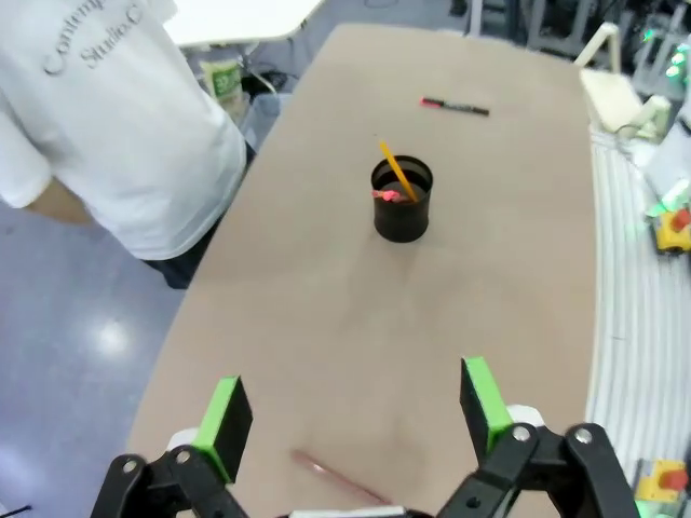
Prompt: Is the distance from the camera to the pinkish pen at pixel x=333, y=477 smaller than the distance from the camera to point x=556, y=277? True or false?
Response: true

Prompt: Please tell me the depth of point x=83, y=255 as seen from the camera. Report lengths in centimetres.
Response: 181.3 cm

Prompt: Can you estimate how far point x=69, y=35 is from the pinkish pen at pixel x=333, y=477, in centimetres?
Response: 70.3 cm

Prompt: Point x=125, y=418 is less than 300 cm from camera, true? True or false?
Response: true

